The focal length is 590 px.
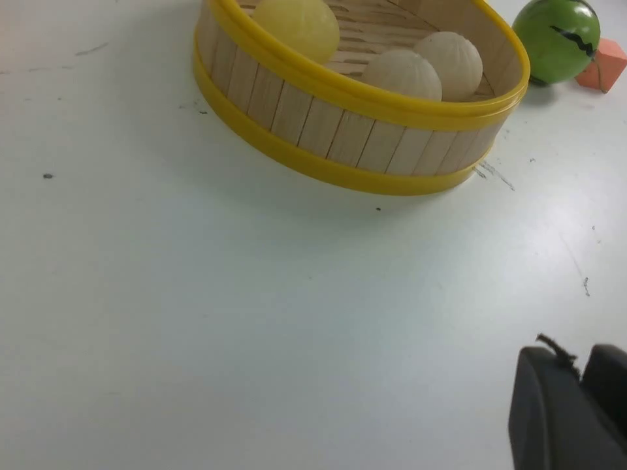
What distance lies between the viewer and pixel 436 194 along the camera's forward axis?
1.248 ft

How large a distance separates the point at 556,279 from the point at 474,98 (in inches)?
5.79

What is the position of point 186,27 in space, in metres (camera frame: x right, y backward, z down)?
(-0.090, -0.429, -0.148)

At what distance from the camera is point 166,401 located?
237mm

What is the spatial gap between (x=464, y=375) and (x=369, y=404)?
0.183 feet

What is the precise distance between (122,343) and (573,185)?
1.127 feet

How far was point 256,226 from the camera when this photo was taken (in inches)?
12.44

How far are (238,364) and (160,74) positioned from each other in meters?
0.212

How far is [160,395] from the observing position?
0.238 meters

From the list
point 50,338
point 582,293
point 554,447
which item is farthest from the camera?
point 582,293

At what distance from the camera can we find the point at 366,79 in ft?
1.171

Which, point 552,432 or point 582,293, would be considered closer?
point 552,432

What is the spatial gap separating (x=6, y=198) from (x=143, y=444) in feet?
0.452

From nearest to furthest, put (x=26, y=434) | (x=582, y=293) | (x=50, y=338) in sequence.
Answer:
(x=26, y=434), (x=50, y=338), (x=582, y=293)

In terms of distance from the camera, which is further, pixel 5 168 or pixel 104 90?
pixel 104 90

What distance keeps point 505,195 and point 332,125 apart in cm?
14.5

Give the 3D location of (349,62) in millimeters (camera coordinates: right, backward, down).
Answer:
(25, -412, -120)

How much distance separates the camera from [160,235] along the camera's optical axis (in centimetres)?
29.4

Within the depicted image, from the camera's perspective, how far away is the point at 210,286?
28.1 cm

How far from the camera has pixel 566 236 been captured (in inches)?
15.31

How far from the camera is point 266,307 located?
282mm

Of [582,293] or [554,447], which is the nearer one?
[554,447]

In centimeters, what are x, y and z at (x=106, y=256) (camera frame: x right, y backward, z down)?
(-9.5, -27.6, 1.0)
